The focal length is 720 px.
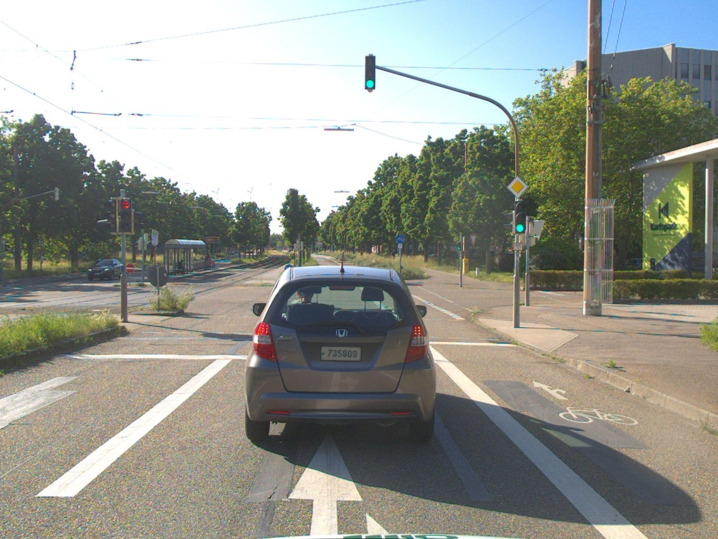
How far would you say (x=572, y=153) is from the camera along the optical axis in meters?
54.7

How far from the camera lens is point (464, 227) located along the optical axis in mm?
54786

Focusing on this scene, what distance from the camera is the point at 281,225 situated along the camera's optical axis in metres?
67.0

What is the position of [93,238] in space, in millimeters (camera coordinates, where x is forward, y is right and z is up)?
(78262, -28664, 3189)

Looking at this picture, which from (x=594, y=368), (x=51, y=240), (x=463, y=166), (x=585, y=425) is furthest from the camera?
(x=51, y=240)

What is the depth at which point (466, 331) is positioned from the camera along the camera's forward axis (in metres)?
18.1

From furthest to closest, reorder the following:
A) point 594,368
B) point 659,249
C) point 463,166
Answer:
point 463,166, point 659,249, point 594,368

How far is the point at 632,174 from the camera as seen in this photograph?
56874 millimetres

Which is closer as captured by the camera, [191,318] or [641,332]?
[641,332]

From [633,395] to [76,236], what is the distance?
7837cm

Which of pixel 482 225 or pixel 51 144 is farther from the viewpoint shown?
pixel 51 144

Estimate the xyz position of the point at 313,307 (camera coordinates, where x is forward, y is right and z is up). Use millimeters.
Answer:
(7547, -468, -370)

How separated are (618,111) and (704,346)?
4374cm

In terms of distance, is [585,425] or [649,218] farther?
[649,218]

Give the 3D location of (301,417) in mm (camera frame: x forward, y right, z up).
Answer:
(5864, -464, -1142)

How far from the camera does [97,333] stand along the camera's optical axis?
14472 mm

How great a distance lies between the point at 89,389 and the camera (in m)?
8.95

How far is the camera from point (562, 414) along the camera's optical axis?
776cm

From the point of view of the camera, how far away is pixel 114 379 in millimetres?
9666

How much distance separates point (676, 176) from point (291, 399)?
4957 centimetres

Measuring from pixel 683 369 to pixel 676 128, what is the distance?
45065 mm

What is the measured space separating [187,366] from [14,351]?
2585 millimetres

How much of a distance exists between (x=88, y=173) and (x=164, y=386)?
247 feet
